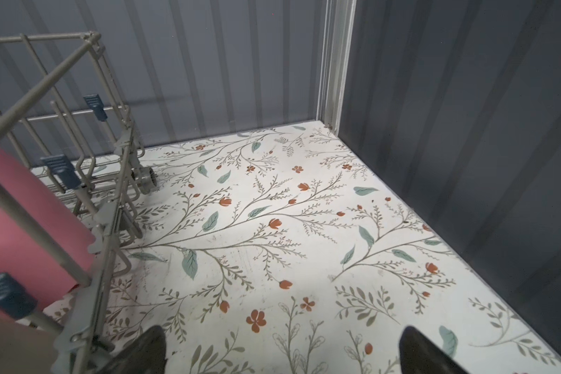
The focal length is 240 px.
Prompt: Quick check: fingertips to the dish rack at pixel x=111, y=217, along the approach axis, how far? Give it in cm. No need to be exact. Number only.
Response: 8

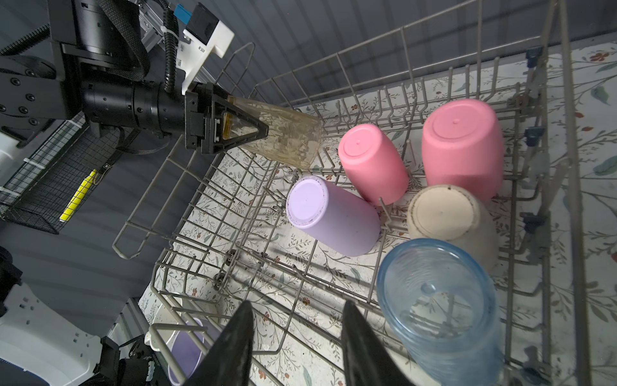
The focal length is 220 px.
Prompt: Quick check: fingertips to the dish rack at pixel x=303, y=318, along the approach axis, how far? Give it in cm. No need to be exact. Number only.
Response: 15

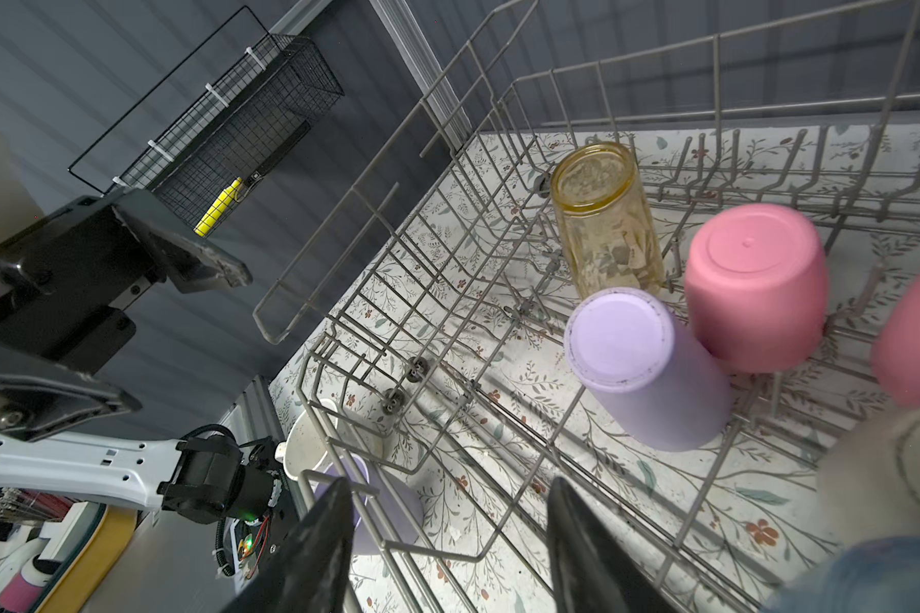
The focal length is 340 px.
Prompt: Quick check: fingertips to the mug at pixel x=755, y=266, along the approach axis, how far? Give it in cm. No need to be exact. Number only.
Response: 12

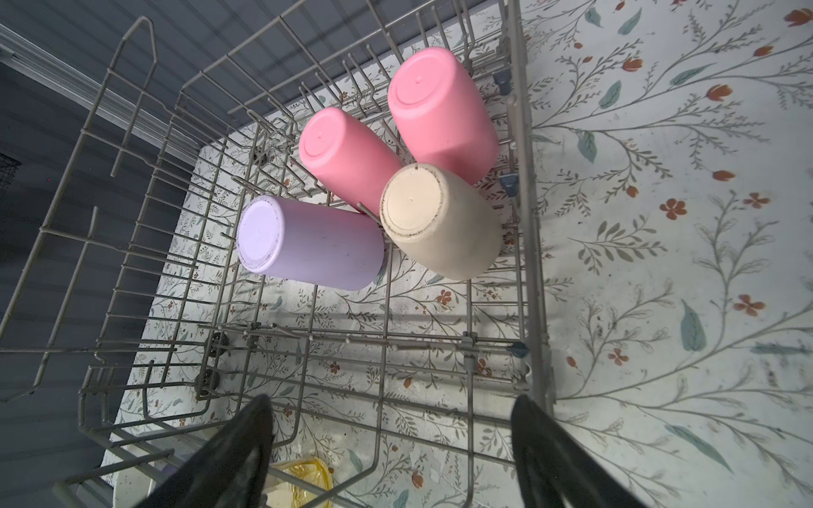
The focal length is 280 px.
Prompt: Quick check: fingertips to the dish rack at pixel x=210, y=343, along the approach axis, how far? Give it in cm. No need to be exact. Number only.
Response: 23

